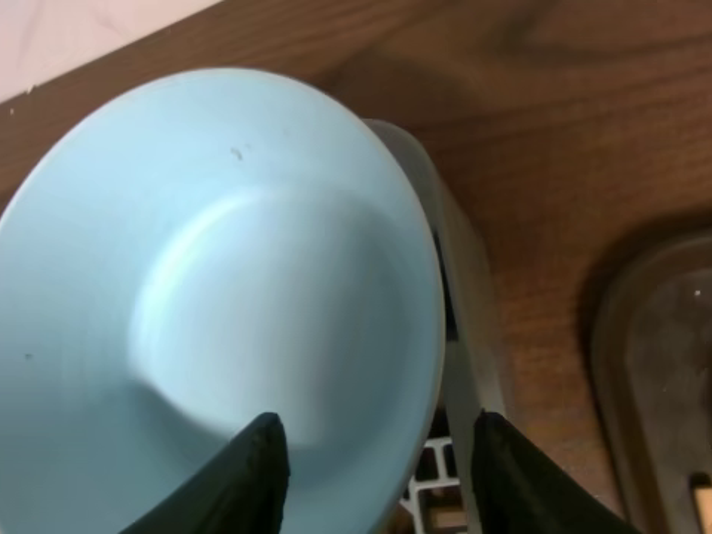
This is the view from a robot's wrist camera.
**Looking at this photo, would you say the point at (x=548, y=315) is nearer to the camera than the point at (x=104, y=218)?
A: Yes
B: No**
B: No

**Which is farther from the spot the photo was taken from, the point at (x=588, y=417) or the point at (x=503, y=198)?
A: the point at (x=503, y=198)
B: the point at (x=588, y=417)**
A: the point at (x=503, y=198)

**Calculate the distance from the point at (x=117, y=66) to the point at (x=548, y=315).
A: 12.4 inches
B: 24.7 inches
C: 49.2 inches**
A: 12.4 inches

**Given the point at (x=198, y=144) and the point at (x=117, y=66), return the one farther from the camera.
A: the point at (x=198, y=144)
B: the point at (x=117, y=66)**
B: the point at (x=117, y=66)

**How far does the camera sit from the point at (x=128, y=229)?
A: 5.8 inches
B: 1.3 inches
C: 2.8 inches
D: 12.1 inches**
A: 5.8 inches

